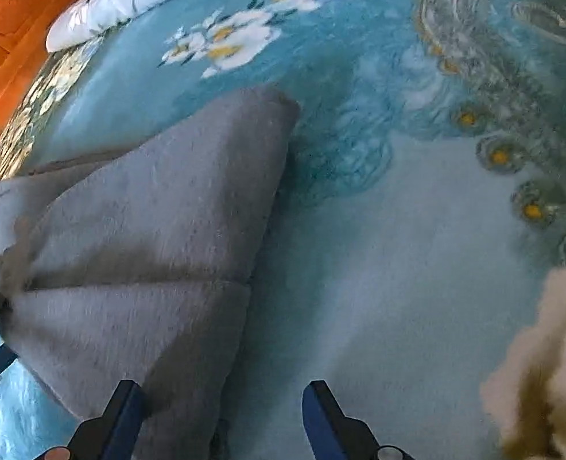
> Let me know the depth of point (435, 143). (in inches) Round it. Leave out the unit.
6
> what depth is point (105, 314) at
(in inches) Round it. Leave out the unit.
6
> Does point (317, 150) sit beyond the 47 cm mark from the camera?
no
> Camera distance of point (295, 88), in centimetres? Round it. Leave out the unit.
22
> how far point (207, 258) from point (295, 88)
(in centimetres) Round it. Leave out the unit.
14
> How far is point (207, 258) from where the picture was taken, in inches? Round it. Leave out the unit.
6
